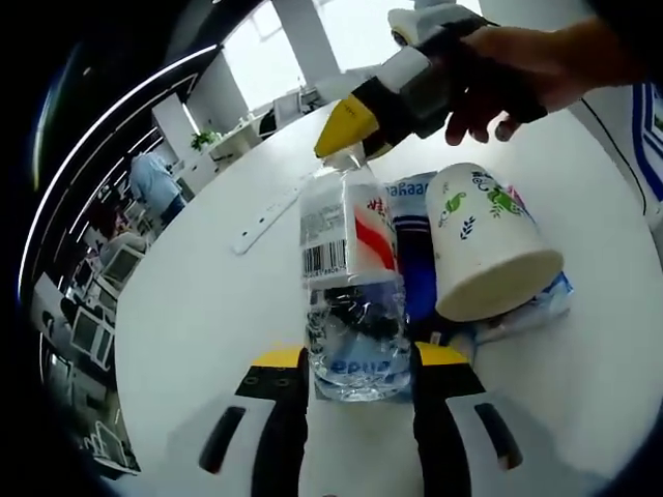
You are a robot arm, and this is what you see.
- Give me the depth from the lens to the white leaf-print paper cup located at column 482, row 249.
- About 7.9 cm.
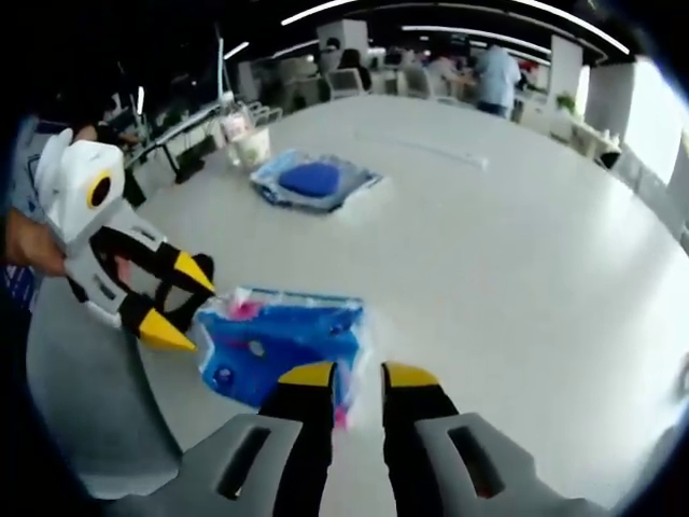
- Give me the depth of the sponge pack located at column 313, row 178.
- About 31.9 cm.
